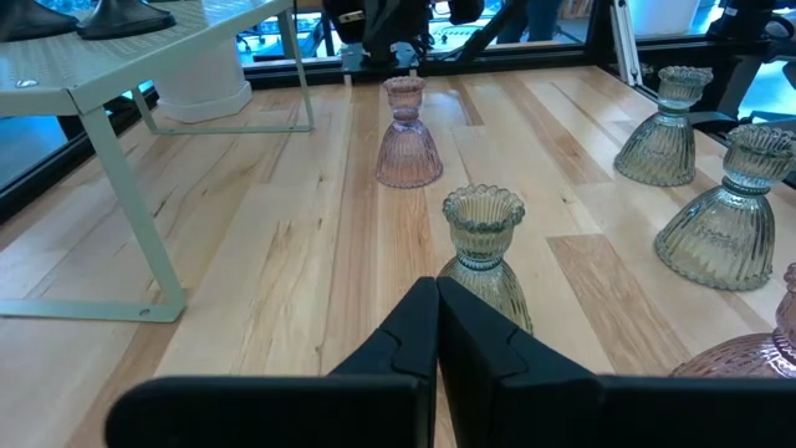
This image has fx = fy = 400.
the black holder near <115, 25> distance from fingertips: 337 mm
